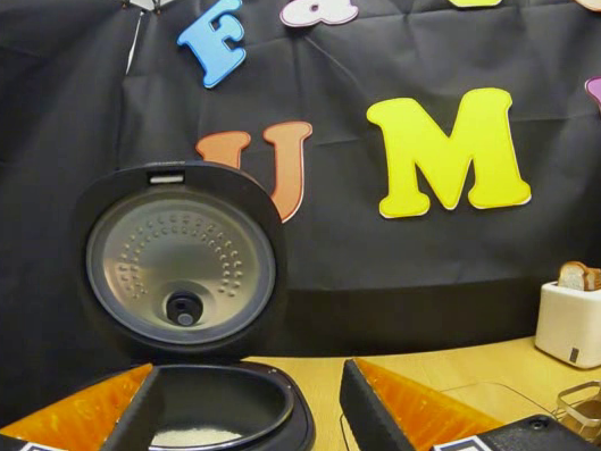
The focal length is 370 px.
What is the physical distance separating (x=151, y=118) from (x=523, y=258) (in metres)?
1.03

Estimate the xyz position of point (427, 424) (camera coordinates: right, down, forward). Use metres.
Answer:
(0.042, 0.071, 0.094)

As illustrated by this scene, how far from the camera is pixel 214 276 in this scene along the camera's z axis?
1.171 feet

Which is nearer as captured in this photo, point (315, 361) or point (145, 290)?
point (145, 290)

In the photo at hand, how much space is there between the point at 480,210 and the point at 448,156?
5.55 inches

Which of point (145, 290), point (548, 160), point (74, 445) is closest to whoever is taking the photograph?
point (74, 445)

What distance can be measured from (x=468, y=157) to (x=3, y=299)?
1.13m

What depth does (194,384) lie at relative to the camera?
350 millimetres

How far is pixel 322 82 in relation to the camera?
0.81 metres

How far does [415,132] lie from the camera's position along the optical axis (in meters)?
0.72

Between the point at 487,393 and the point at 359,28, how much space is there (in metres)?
0.91

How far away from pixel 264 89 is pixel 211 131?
0.621 ft

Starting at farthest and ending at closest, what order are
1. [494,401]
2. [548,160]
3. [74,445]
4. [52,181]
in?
[52,181] → [548,160] → [494,401] → [74,445]

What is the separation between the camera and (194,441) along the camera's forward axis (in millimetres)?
324

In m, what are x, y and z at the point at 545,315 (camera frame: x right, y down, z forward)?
(0.486, 0.198, 0.571)

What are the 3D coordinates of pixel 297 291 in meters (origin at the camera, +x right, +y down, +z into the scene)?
(-0.005, 0.163, 0.778)

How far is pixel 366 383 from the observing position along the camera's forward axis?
0.13m

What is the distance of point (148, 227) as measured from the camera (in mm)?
322

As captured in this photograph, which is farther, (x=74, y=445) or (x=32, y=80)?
(x=32, y=80)

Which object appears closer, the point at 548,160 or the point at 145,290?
the point at 145,290

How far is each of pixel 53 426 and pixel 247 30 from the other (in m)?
1.08

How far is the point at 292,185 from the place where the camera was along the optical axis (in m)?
0.83

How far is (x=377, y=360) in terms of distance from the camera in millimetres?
703
